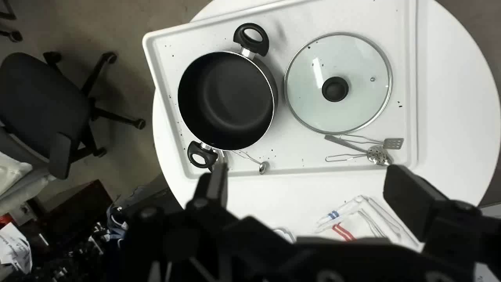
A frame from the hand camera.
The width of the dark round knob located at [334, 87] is 5.8 centimeters.
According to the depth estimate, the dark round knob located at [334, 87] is 64.3 centimeters from the camera.
